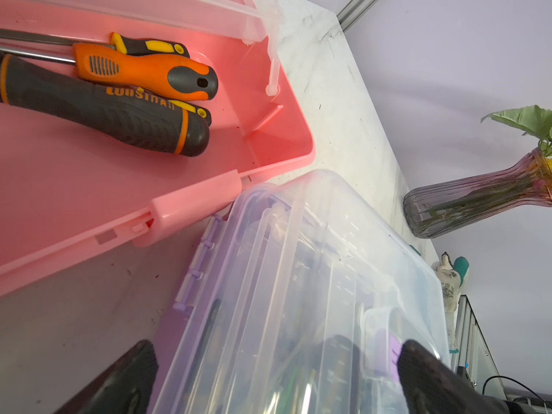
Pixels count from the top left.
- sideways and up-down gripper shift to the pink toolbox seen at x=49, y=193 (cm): left by 13.3 / up by 3.6
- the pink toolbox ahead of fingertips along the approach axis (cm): 6.8
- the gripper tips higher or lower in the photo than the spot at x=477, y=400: higher
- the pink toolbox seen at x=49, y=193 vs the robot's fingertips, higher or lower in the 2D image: higher
